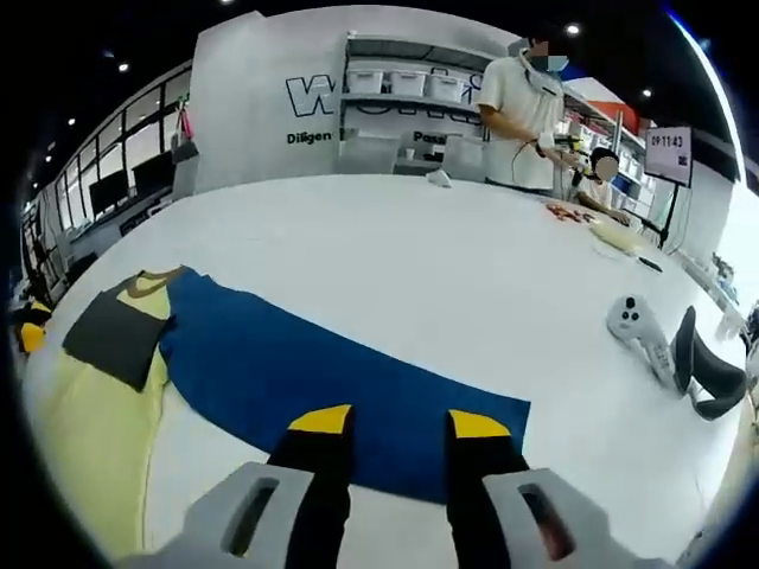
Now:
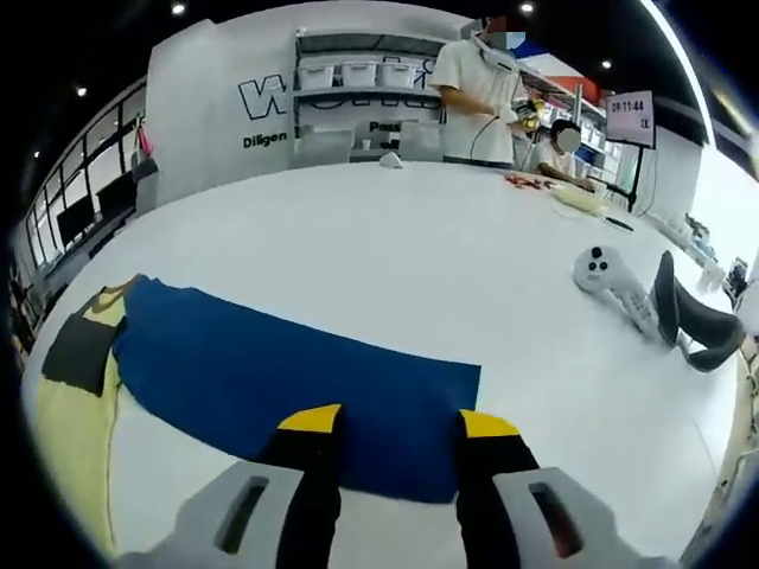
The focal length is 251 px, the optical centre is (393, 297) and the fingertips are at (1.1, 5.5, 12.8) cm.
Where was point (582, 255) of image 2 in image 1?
[617, 303]
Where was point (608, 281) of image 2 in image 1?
[637, 331]
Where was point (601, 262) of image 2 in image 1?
[633, 313]
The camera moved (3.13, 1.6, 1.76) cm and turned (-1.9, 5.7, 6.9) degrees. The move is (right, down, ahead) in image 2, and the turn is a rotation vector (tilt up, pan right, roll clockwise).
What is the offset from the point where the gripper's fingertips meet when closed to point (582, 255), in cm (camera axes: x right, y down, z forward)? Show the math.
Same point in image 1: (617, 303)
Lens distortion: too large to triangulate
Depth ~ 23.3 cm
Right of the camera ~ 22.4 cm
Down from the camera ~ -5.0 cm
Offset = (right, down, depth) - fingertips = (22.4, -5.0, 23.3) - (1.1, 5.5, 12.8) = (21.3, -10.5, 10.5) cm
Between the fingers? no
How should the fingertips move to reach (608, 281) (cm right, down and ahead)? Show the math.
Same point in image 1: (637, 331)
Lens distortion: too large to triangulate
Depth ~ 19.8 cm
Right of the camera ~ 23.4 cm
Down from the camera ~ -1.7 cm
Offset = (right, down, depth) - fingertips = (23.4, -1.7, 19.8) - (1.1, 5.5, 12.8) = (22.3, -7.2, 7.0) cm
Between the fingers? no
